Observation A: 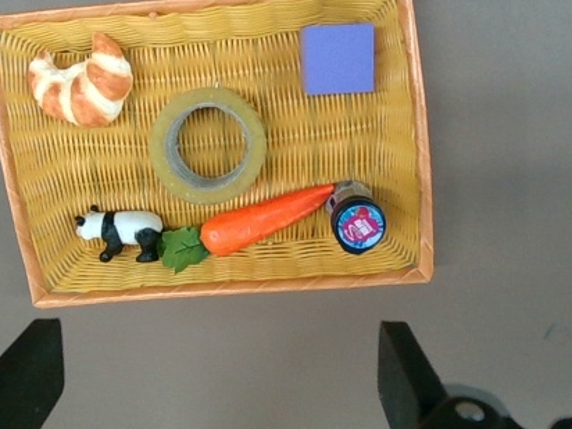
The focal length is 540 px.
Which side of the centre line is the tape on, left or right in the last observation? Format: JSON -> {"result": "left"}
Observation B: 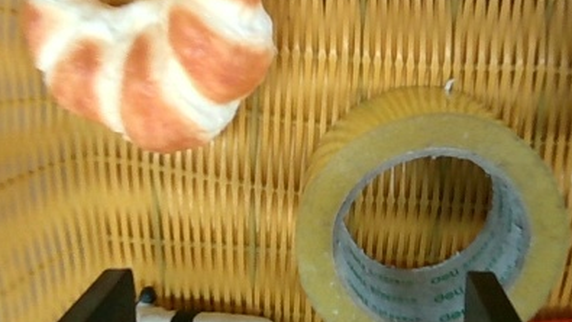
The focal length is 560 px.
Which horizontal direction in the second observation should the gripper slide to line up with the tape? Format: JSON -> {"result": "right"}
